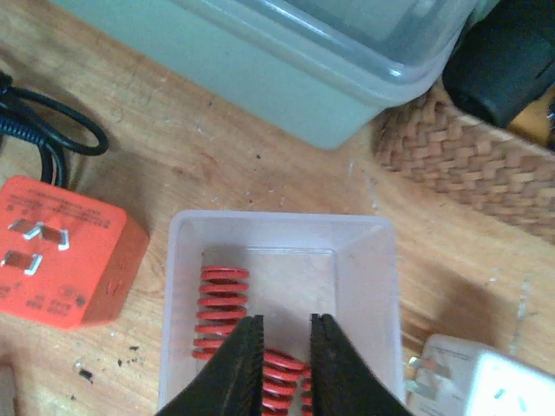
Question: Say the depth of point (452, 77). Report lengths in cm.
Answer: About 18 cm

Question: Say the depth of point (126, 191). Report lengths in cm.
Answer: About 22 cm

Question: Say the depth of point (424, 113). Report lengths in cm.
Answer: About 19 cm

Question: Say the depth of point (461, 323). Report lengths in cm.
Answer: About 24 cm

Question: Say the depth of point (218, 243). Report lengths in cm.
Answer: About 22 cm

